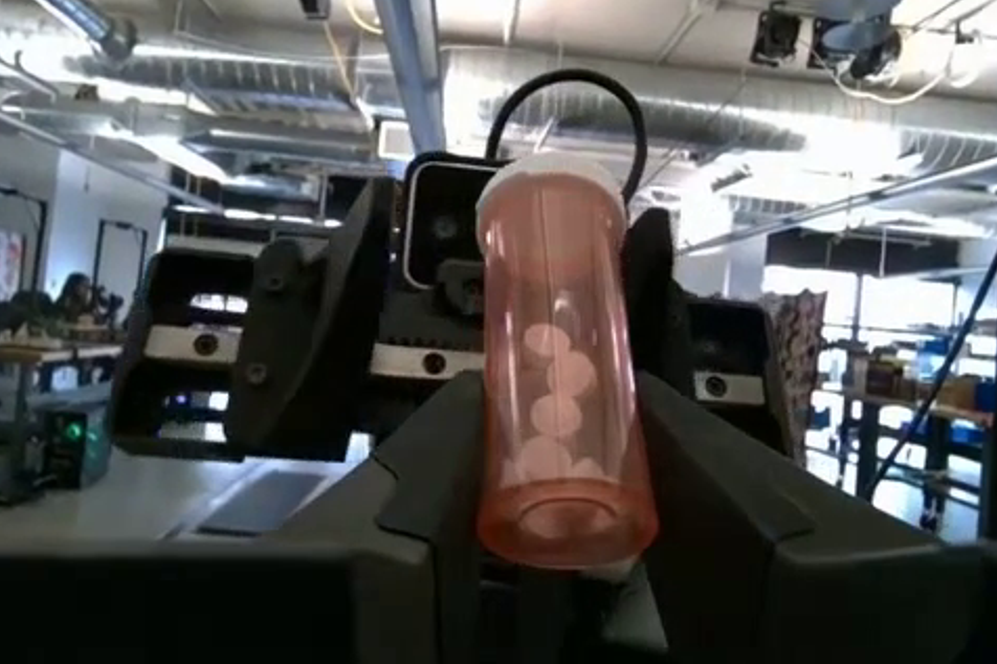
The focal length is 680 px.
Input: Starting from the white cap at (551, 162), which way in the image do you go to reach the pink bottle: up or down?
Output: Down
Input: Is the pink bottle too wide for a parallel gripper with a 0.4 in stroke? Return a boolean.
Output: True
